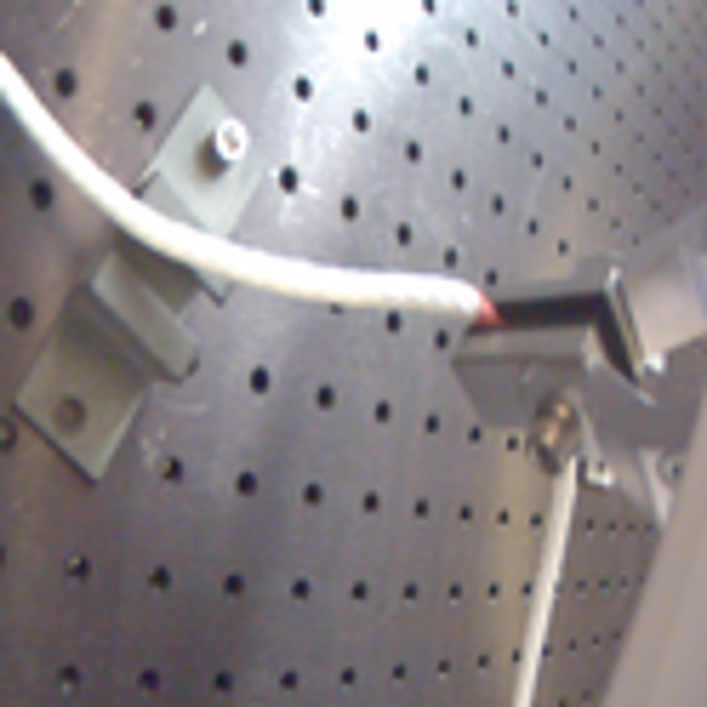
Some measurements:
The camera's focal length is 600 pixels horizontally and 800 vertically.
Which is closer to where the photo was taken from, the spot at pixel (504, 641) or the metal clip at (139, 299)?
=> Measured from the camera, the closer of the spot at pixel (504, 641) and the metal clip at (139, 299) is the metal clip at (139, 299).
For my depth test, please say which of the spot at pixel (430, 59) and the spot at pixel (282, 213) is the farther object.
=> In terms of distance to the camera, between the spot at pixel (430, 59) and the spot at pixel (282, 213) the larger belongs to the spot at pixel (430, 59).
Looking at this photo, what's the depth of the spot at pixel (151, 675)?
=> From the look of it, the spot at pixel (151, 675) is 6.7 inches from the camera.
How far away from the viewer does the spot at pixel (48, 647) sit?
=> Looking through the camera, the spot at pixel (48, 647) is about 5.7 inches away.
Where along the depth axis is the spot at pixel (299, 208), counting from the camera?
=> The z-distance from the camera to the spot at pixel (299, 208) is 7.5 inches.
Distance, the spot at pixel (299, 208) to the metal clip at (139, 299)?
=> The actual distance between the spot at pixel (299, 208) and the metal clip at (139, 299) is close to 2.8 inches.
Need depth of the spot at pixel (25, 202) from the camera.
=> The range from the camera to the spot at pixel (25, 202) is 5.6 inches.
Calculate the distance from the spot at pixel (282, 213) to the spot at pixel (48, 647).
=> The 3D distance between the spot at pixel (282, 213) and the spot at pixel (48, 647) comes to 4.8 inches.
